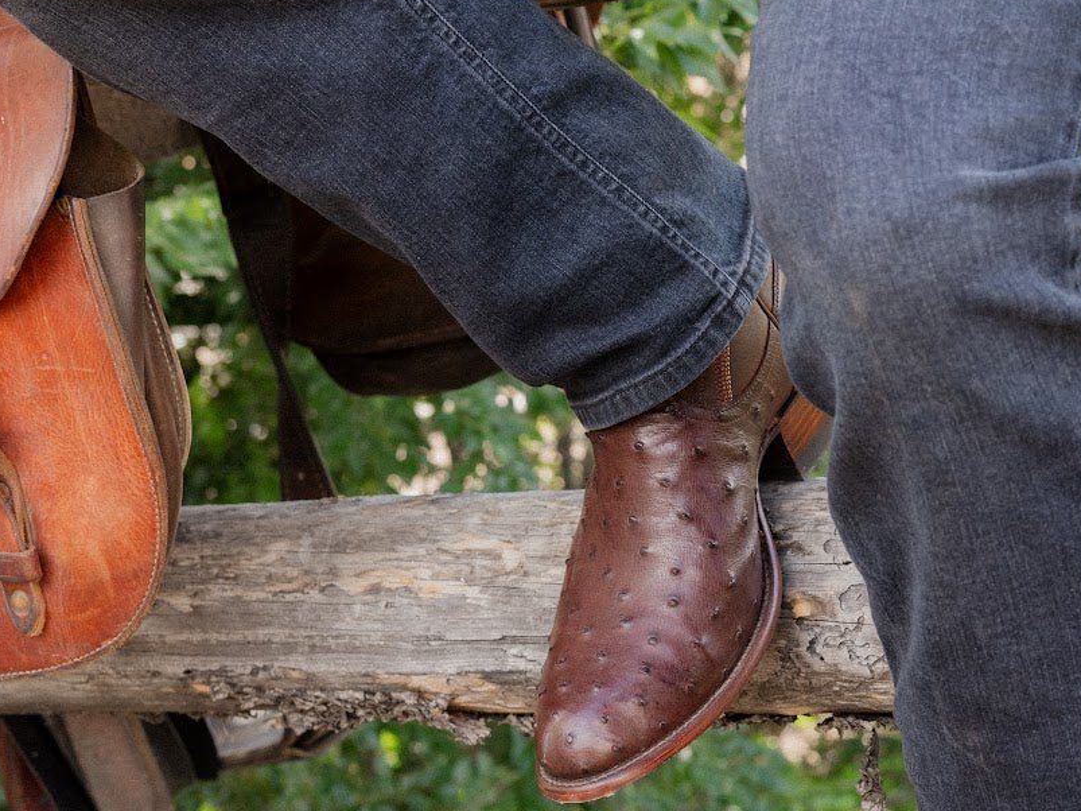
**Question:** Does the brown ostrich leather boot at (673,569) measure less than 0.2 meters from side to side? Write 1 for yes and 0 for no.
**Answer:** 1

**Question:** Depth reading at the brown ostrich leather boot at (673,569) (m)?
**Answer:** roughly 1.34 meters

